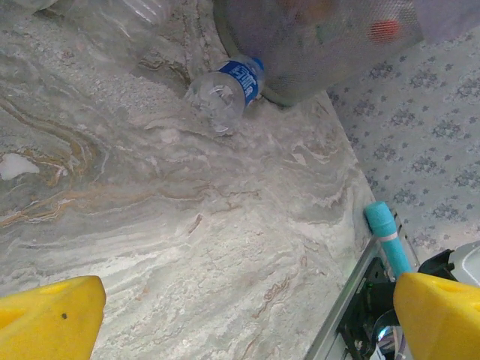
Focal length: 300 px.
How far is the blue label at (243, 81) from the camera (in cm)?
32.0
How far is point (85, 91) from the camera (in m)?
0.248
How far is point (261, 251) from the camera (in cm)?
33.9
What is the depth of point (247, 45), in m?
0.406
